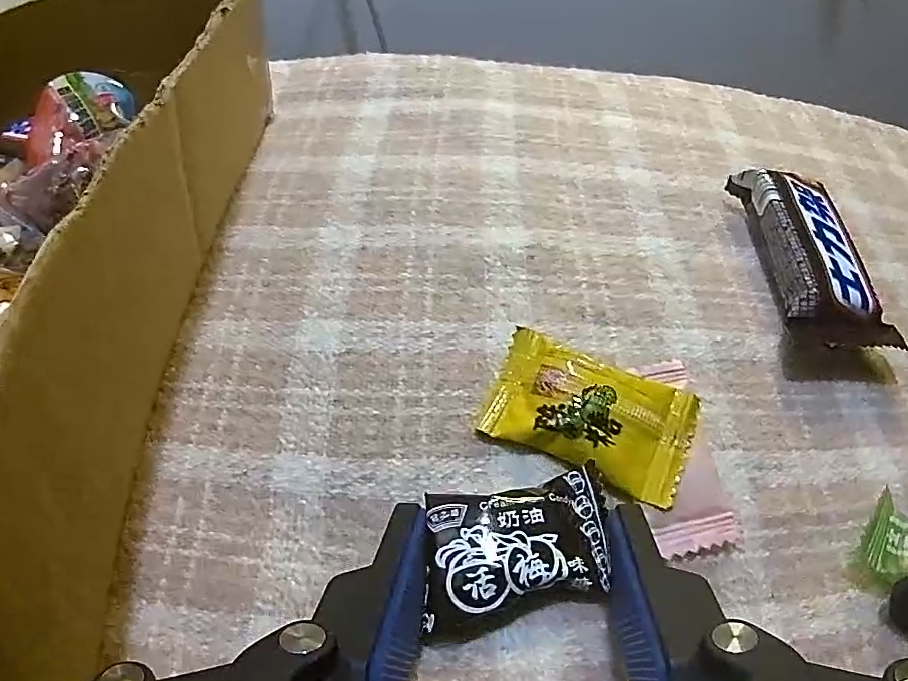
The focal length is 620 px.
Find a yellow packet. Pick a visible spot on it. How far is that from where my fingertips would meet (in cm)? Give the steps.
Where the fingertips would meet: pixel (516, 523), depth: about 13.1 cm
Yellow packet: pixel (556, 401), depth: about 13.7 cm
Ahead = object depth - fingertip depth = 13.7 - 13.1 = 0.6 cm
Right of the fingertips: about 0.9 cm
Down from the fingertips: about -2.6 cm
Distance = sqrt(ahead^2 + right^2 + down^2) = sqrt(0.6^2 + 0.9^2 + (-2.6)^2) = 2.8 cm
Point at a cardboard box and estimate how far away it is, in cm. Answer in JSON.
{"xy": [38, 546], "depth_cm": 7.1}
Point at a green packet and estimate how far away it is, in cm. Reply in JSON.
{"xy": [894, 546], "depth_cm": 12.2}
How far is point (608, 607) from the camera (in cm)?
11.6
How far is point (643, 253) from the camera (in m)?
0.18
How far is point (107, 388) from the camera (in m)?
0.10
